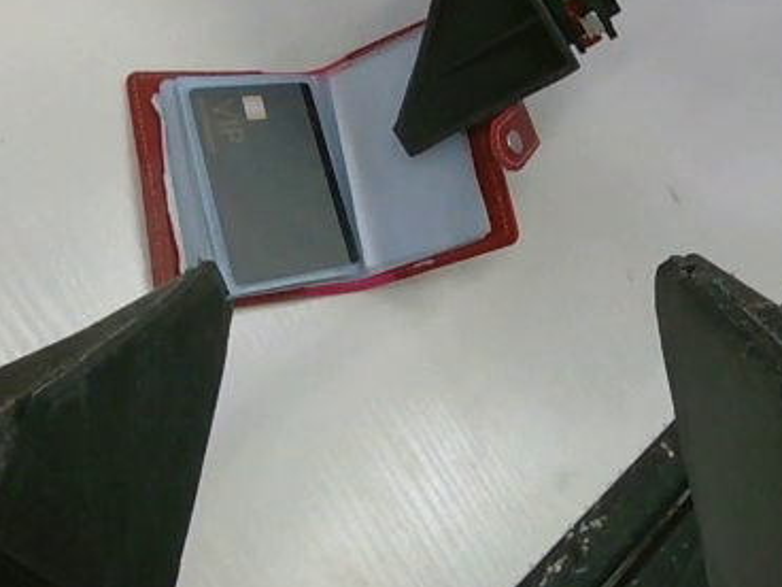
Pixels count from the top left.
Tell me if the card holder near (x=241, y=192) is on the left or right side of the fingertips as seen in the image.
=> left
From the camera's view, is the black VIP credit card to the right of my hand?
=> no
Based on the image, should the gripper go right or left to line up with the red cover near (x=504, y=143)?
=> right
